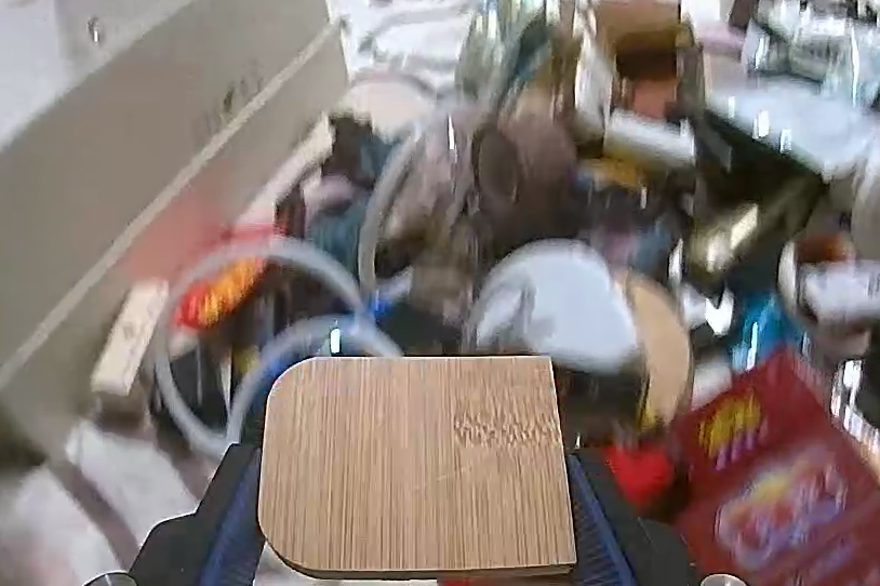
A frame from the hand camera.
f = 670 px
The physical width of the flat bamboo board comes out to 2 in.
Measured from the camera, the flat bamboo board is 4 in away.
